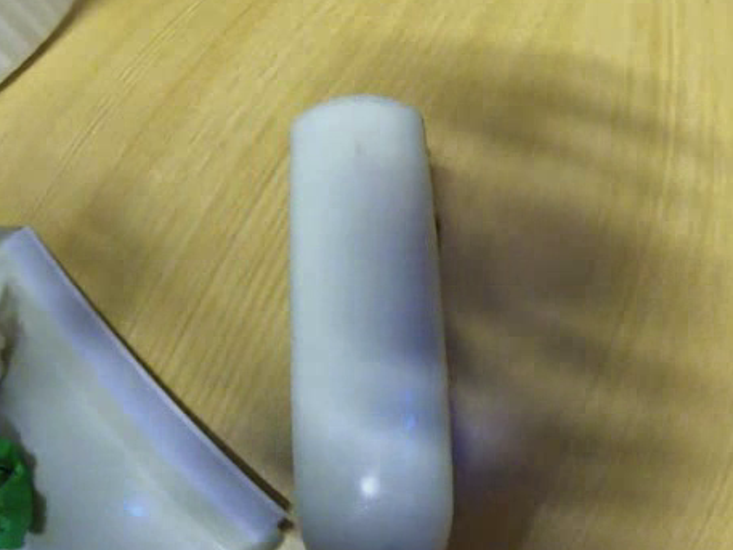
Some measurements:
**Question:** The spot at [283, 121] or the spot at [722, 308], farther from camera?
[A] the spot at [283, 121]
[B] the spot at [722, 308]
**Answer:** [A]

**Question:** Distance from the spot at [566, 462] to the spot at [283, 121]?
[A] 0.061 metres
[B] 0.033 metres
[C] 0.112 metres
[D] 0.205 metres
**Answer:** [D]

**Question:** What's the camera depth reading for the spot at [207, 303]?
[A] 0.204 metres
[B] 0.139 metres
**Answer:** [A]

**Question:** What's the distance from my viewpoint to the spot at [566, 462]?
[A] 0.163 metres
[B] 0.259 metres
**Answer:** [A]

